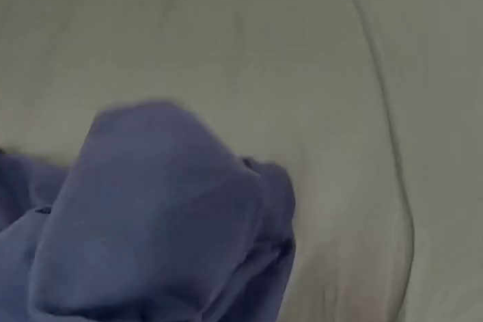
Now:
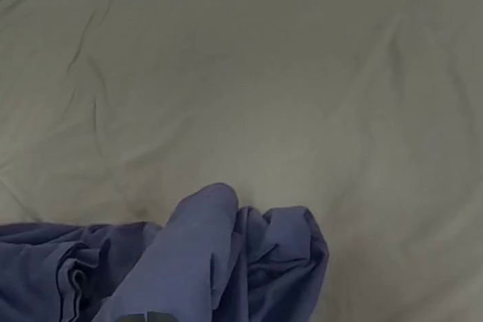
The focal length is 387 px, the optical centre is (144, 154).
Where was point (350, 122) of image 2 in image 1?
[82, 70]
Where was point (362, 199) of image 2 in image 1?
[55, 157]
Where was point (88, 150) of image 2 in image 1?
out of view
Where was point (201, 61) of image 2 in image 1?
out of view
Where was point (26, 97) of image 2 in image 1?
out of view
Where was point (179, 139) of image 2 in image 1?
out of view
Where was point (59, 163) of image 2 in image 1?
out of view
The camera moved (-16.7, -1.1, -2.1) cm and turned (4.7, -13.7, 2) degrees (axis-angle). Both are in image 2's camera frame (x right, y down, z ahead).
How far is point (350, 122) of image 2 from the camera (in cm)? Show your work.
Same point in image 1: (82, 70)
Lens distortion: too large to triangulate
Estimated depth ≈ 32.3 cm
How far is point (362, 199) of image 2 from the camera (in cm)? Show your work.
Same point in image 1: (55, 157)
Lens distortion: too large to triangulate
Estimated depth ≈ 27.2 cm
